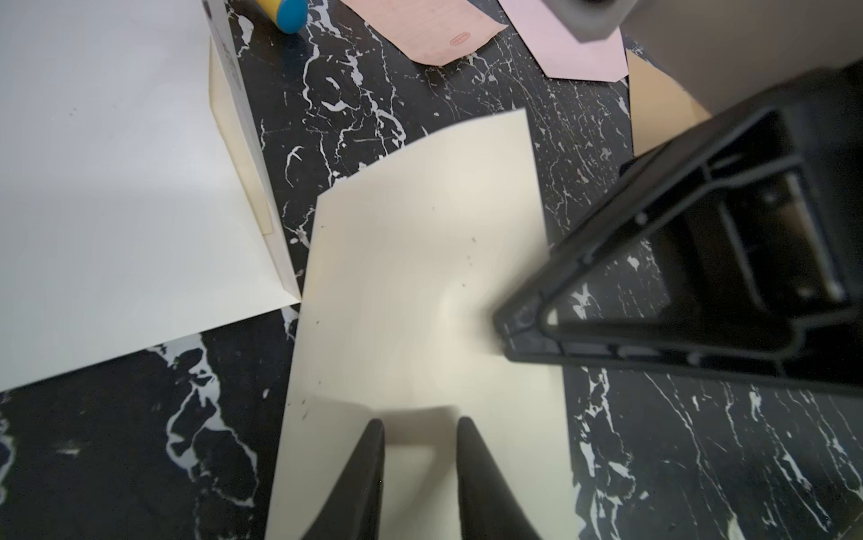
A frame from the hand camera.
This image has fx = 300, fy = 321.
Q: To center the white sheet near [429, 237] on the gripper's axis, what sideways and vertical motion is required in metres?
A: 0.003 m to the right / 0.047 m up
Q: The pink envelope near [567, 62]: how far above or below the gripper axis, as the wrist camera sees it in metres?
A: 0.122 m up
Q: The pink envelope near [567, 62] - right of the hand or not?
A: yes
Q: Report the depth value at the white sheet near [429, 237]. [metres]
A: 0.108 m
